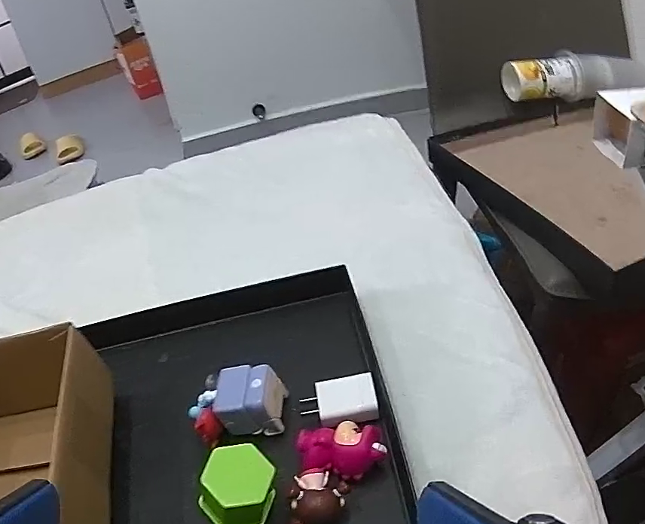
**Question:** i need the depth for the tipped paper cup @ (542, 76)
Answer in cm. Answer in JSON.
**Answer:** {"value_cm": 78.9}

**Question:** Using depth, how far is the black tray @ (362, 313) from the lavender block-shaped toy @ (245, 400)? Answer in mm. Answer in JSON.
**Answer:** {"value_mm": 132}

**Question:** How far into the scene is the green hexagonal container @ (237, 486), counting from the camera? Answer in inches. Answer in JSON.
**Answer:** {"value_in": 13.8}

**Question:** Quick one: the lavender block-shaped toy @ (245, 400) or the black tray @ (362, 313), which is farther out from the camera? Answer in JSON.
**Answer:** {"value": "black tray"}

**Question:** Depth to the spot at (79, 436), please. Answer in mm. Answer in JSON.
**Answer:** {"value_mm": 364}

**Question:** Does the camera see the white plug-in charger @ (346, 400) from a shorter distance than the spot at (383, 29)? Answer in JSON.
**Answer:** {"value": true}

